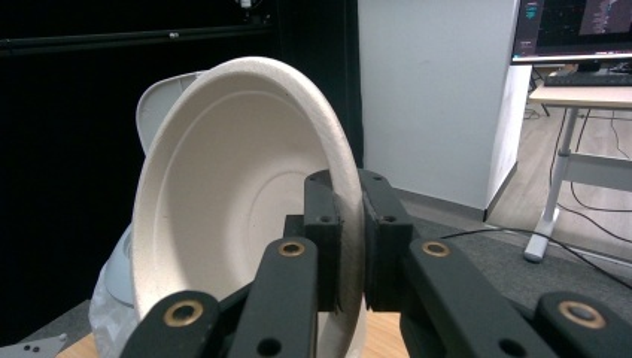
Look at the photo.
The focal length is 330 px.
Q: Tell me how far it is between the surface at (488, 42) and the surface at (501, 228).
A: 0.91 metres.
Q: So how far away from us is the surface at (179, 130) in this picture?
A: 0.18 metres.
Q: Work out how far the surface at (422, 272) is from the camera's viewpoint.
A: 0.06 metres.
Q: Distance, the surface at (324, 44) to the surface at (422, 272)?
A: 1.48 metres.
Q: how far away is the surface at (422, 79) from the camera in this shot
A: 1.65 metres.
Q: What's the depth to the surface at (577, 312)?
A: 0.06 metres.
